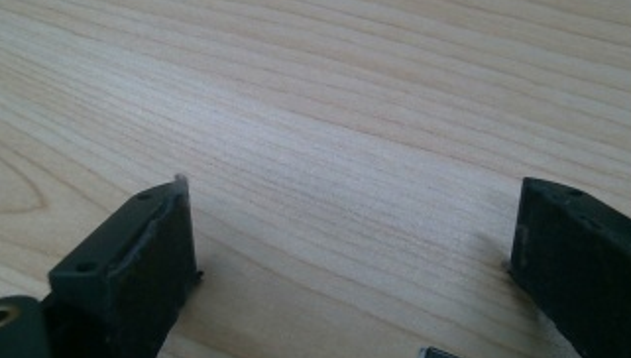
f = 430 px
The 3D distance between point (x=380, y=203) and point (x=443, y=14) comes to 91 millimeters.
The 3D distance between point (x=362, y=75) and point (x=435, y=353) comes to 105 millimeters.
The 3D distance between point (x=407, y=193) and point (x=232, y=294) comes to 69 millimeters.
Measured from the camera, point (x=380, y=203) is 151 millimeters away.
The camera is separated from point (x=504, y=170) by 152 millimeters.
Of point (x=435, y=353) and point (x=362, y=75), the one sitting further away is point (x=362, y=75).
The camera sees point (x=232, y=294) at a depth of 141 millimeters.
